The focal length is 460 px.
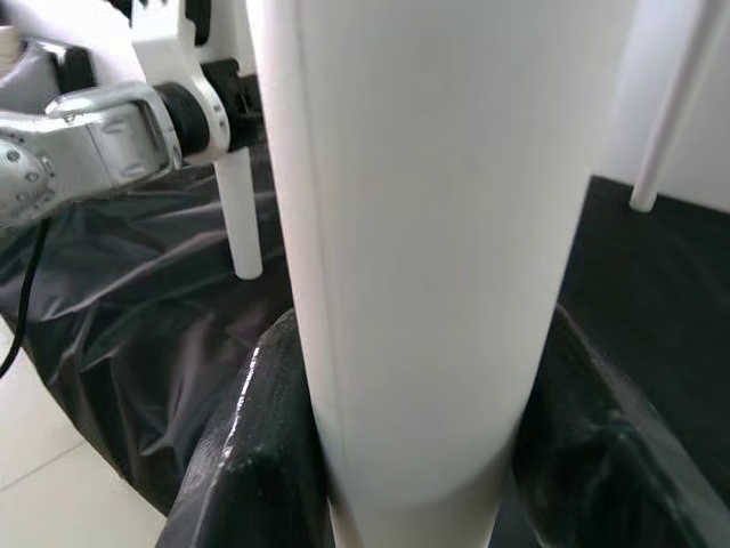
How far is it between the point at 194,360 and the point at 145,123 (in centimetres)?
15.9

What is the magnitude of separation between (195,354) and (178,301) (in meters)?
0.064

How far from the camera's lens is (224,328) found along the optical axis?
350 millimetres

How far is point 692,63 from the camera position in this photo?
45.6 centimetres

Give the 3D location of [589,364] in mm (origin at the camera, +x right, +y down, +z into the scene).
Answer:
(30, 13, 62)

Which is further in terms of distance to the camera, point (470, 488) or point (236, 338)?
point (236, 338)

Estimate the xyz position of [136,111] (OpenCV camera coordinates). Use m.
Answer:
(-0.141, -0.097, 0.284)

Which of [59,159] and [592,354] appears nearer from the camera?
[592,354]

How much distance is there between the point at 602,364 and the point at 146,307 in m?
0.361

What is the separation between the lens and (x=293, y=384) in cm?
6.3

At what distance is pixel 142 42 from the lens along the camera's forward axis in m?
0.296

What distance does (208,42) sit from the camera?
313 millimetres

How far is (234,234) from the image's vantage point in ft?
1.312

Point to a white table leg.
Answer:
[421,228]

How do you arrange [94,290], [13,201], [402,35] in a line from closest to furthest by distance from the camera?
[402,35] → [13,201] → [94,290]

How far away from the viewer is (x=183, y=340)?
0.334 metres

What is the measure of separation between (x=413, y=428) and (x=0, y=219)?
28.6cm

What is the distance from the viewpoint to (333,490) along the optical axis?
7.0 cm
